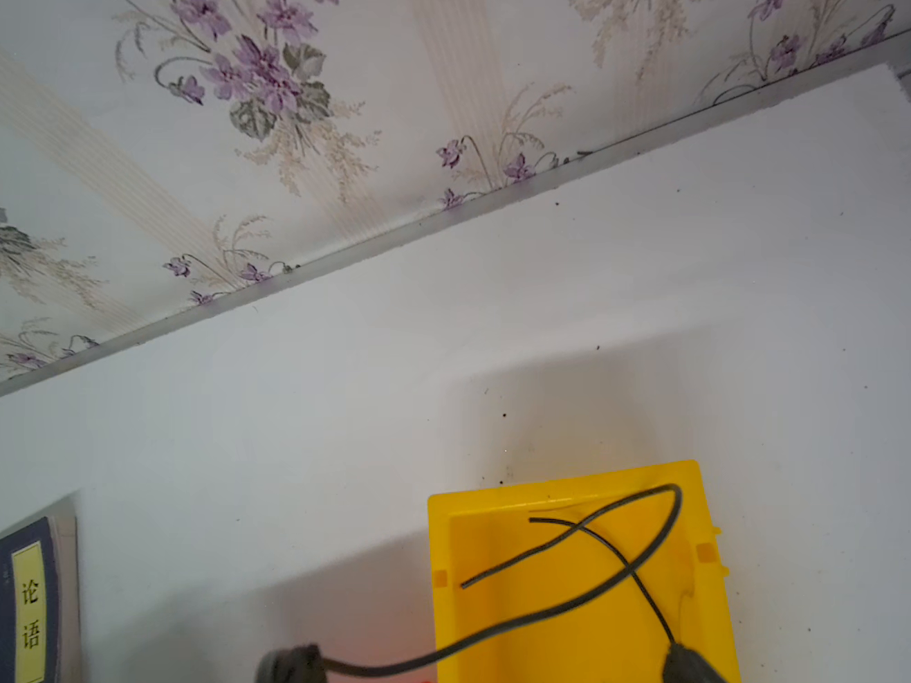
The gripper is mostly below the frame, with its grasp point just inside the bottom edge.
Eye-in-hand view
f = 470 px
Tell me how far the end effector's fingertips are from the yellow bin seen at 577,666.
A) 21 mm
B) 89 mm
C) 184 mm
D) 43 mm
C
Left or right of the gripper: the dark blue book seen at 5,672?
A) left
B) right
A
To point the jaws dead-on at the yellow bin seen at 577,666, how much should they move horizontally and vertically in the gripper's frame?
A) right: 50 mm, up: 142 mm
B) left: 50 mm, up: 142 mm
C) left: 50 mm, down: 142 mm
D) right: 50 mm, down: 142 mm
D
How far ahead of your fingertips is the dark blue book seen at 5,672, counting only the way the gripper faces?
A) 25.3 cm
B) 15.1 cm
B
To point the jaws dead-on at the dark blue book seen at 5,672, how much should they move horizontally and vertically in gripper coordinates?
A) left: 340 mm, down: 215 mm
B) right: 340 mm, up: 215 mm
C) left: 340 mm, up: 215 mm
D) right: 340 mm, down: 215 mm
A
